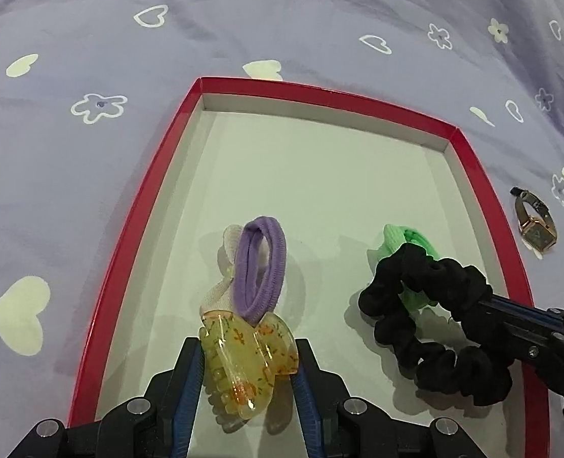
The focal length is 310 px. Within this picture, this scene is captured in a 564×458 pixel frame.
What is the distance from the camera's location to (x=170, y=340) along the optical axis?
0.401ft

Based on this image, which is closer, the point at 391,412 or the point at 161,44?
the point at 391,412

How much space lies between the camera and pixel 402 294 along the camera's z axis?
13.0 cm

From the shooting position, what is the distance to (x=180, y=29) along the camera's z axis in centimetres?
25.3

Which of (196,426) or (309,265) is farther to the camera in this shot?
(309,265)

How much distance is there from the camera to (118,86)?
202 millimetres

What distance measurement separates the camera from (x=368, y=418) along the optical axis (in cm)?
6.8

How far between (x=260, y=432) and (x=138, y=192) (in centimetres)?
12.0

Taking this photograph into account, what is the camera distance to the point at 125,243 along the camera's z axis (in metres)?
0.122

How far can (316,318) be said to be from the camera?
0.140 m

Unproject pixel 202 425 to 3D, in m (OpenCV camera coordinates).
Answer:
(-0.030, 0.078, 0.104)

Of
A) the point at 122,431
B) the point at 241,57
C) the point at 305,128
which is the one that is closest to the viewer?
the point at 122,431

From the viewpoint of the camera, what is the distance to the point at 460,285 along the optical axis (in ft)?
0.380

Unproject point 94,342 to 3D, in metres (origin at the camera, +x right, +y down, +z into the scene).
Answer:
(-0.068, 0.041, 0.094)

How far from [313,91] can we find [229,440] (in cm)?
22.1

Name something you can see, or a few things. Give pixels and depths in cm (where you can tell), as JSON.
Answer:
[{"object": "red-rimmed tray", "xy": [330, 106], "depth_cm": 22.2}, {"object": "purple hair tie", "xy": [260, 270]}]

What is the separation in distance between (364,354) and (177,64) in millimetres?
255

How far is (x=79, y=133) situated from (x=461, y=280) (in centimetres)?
23.2
